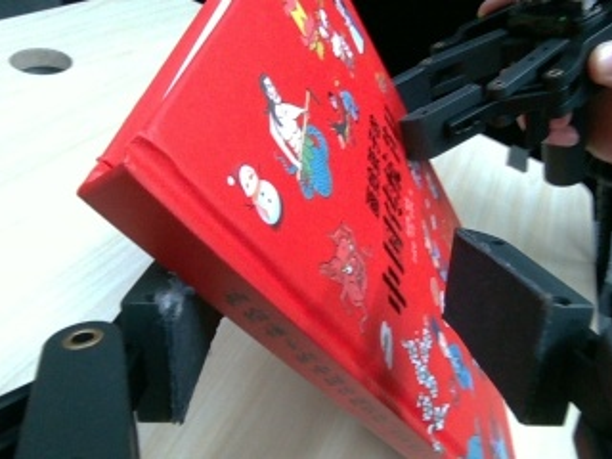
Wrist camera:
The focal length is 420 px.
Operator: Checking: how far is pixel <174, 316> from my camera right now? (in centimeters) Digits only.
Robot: 7.0
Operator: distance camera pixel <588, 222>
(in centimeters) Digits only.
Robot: 40.2
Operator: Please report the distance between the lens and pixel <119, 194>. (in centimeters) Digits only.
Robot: 6.3
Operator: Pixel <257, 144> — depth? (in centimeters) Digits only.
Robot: 9.7
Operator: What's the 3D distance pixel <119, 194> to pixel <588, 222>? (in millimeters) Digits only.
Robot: 452
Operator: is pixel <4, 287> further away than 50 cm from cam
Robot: Nope.
